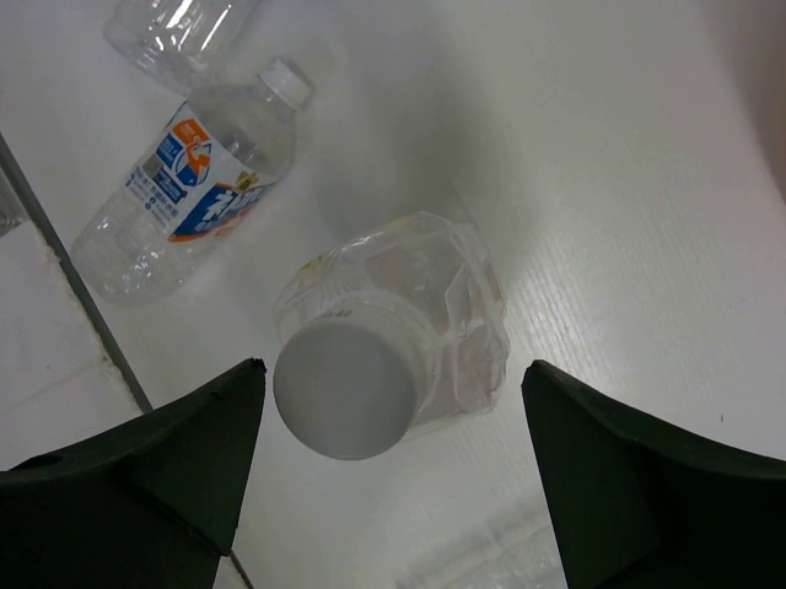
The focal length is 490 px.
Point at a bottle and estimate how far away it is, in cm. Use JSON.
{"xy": [225, 150], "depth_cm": 28.8}
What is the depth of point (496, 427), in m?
0.357
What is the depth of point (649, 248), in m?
0.318
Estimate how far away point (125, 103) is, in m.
0.358
